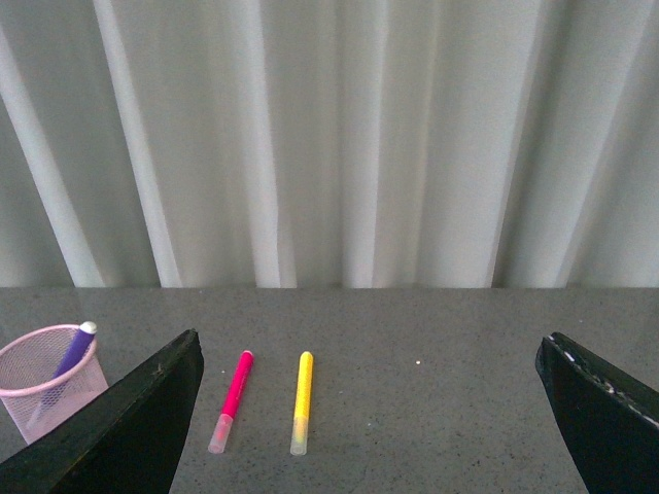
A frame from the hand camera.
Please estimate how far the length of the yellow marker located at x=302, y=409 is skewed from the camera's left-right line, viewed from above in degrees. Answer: 88
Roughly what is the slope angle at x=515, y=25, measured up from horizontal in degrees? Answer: 87
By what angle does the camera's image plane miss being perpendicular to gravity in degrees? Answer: 63
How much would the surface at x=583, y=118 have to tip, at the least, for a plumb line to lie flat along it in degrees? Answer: 4
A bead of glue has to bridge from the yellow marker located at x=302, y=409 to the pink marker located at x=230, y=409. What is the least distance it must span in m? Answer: 0.057
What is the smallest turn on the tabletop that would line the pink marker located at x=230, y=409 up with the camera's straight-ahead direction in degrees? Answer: 5
